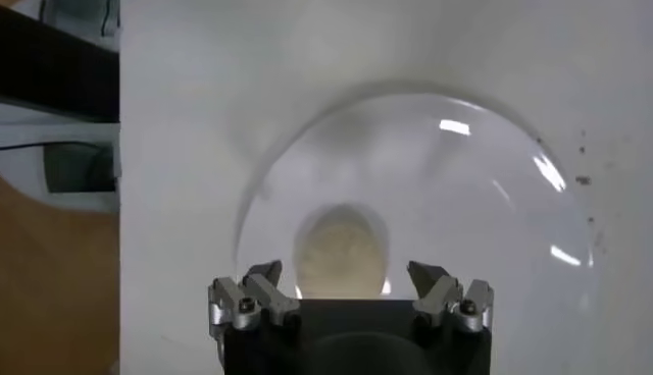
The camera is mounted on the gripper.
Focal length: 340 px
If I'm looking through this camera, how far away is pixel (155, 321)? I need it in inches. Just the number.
12.0

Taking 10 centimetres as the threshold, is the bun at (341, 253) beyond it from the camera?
Yes.

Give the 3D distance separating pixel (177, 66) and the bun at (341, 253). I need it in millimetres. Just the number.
235

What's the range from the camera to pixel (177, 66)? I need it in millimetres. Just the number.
316

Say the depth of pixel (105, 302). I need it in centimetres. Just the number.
102.5

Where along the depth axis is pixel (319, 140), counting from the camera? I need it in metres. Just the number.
0.297

